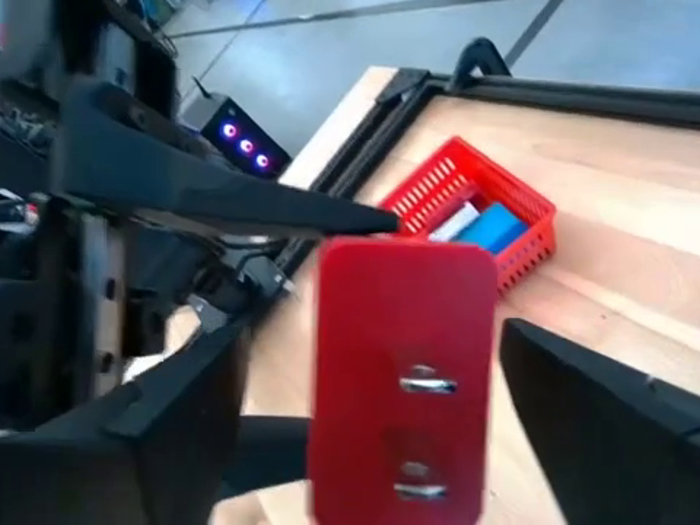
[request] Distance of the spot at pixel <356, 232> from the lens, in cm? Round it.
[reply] 11 cm
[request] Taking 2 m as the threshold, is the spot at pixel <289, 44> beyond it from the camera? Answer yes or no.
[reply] yes
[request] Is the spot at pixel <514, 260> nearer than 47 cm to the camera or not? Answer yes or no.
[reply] yes
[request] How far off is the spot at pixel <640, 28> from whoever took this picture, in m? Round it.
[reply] 1.62 m
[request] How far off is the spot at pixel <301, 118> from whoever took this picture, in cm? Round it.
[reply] 288 cm
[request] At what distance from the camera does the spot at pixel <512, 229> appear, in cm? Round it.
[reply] 41 cm
